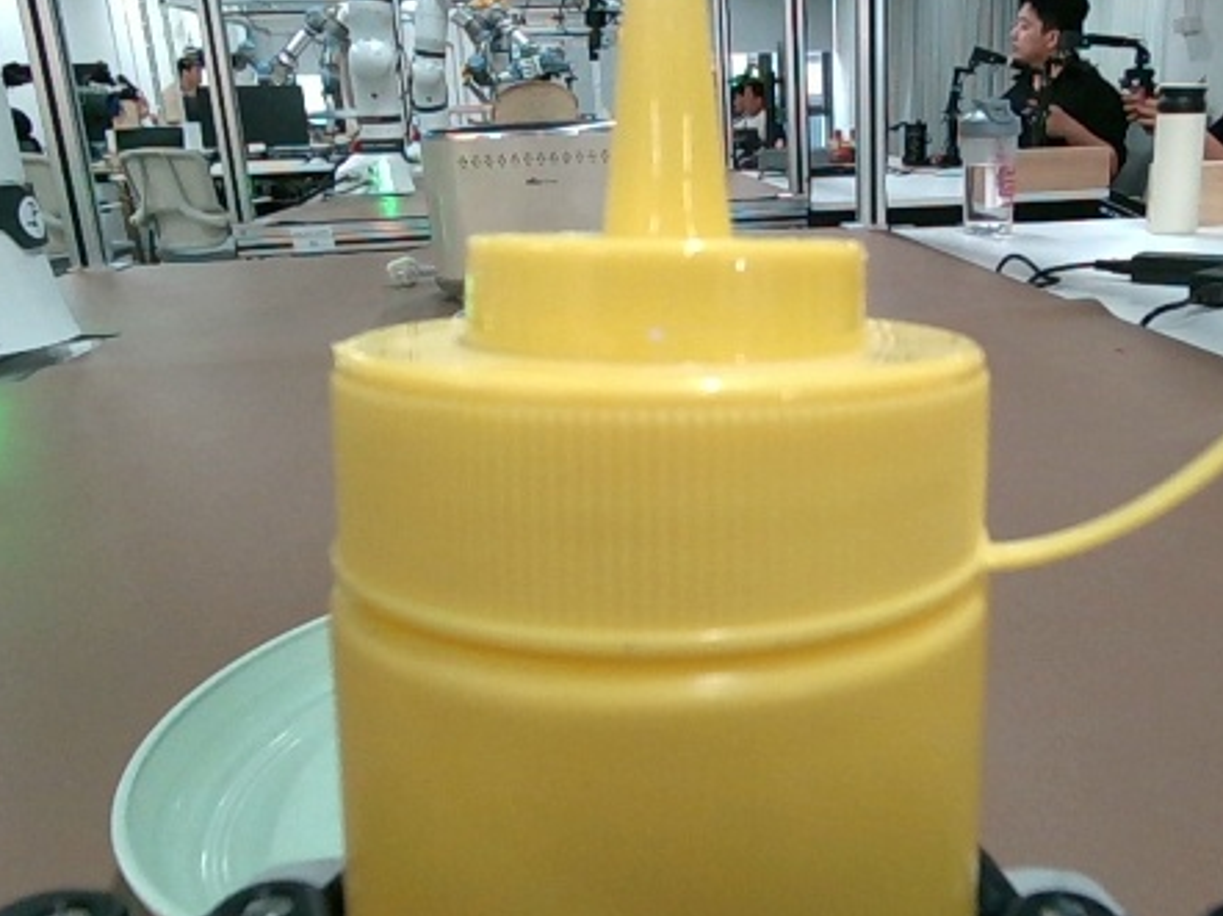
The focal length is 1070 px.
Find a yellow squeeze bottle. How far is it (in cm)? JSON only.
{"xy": [657, 657], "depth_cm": 8.0}
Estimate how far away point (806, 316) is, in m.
0.09
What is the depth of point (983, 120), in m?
1.60
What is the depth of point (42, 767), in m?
0.33
